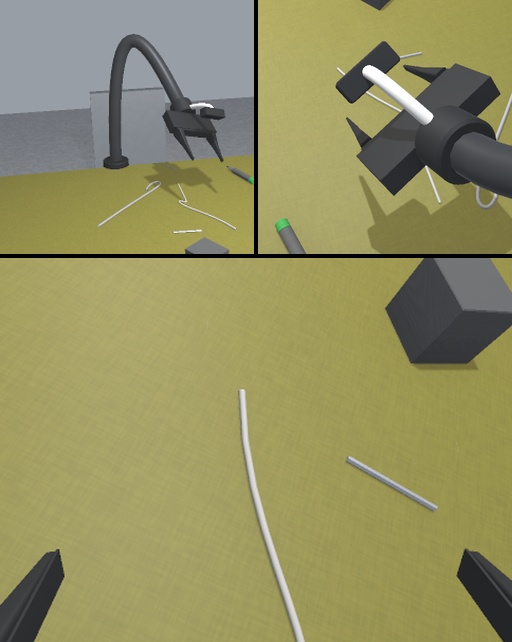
1. Assess if the spot at pixel 51,421 is at a larger distance from the camera than the cube at 452,308. Write 1 for yes and 0 for no.
0
2. Give the depth of the spot at pixel 244,413 relative to the camera. I need it in metres. Leave out the unit.
0.275
3. How far is the spot at pixel 23,522 from me, looking through this camera? I need it in metres. Leave out the unit.
0.205
